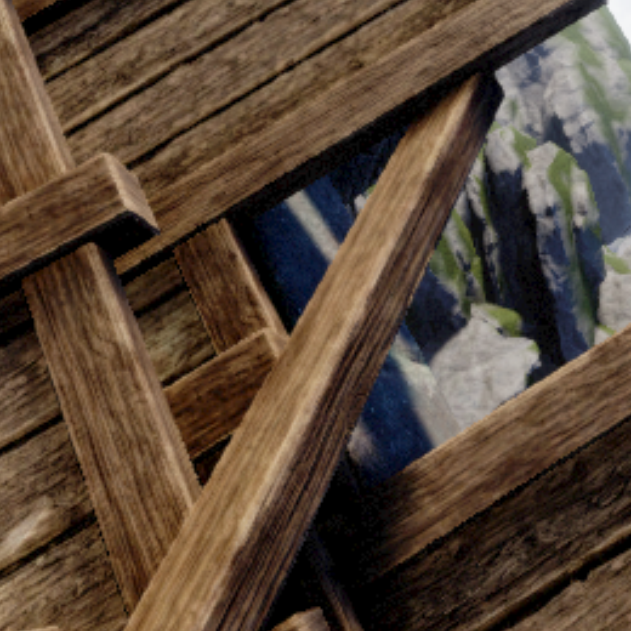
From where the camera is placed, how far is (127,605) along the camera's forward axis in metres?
1.56

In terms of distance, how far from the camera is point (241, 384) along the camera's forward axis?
1750 millimetres

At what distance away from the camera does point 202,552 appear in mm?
1419

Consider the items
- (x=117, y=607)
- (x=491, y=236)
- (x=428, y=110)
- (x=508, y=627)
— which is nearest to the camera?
(x=117, y=607)

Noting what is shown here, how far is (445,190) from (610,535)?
826 millimetres

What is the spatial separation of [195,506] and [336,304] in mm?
447

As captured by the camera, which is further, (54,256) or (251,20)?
(251,20)

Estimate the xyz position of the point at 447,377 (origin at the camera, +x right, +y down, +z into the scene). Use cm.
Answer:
(917, 385, 5373)

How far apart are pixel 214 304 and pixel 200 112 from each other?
1.89 feet

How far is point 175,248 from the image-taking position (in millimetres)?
2121

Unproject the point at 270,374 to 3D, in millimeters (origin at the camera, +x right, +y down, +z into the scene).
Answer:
(-78, 103, 1640)

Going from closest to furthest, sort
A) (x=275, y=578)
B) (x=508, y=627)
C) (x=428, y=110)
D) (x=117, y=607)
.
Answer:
(x=275, y=578)
(x=117, y=607)
(x=508, y=627)
(x=428, y=110)

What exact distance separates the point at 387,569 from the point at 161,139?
1279 millimetres

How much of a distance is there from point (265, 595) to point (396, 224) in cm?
75

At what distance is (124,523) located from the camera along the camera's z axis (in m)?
1.59

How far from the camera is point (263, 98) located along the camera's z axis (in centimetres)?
217

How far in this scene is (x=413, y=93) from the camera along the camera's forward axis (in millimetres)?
1963

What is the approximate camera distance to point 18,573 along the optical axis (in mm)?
1652

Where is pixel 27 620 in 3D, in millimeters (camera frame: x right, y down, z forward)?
(-488, 510, 1627)

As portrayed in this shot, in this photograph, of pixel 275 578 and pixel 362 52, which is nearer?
pixel 275 578

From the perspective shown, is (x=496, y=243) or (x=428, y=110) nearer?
(x=428, y=110)

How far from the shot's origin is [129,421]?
1.64 m

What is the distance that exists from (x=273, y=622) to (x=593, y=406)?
76cm
